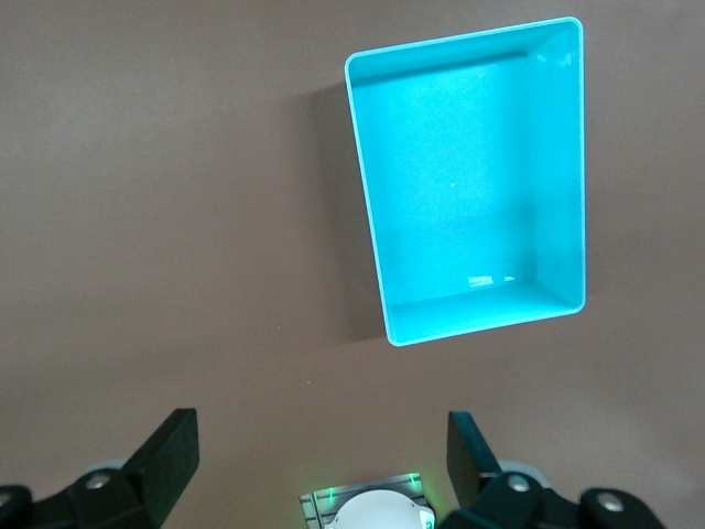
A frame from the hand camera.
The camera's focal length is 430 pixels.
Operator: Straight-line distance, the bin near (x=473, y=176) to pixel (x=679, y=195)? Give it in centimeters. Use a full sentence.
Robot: The bin near (x=473, y=176) and pixel (x=679, y=195) are 29.0 centimetres apart.
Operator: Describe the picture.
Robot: An empty bright blue rectangular bin sits on a plain brownish surface, with two black gripper fingers and a white rounded object with green light at the bottom edge.
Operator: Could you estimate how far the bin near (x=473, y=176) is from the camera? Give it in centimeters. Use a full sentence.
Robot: Looking through the camera, the bin near (x=473, y=176) is about 55.2 centimetres away.
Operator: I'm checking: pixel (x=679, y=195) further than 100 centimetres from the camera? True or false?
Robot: false
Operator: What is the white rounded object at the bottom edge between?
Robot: The two black gripper fingers
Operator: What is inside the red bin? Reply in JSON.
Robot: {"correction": "The bin is blue, not red", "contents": "nothing, it is empty"}
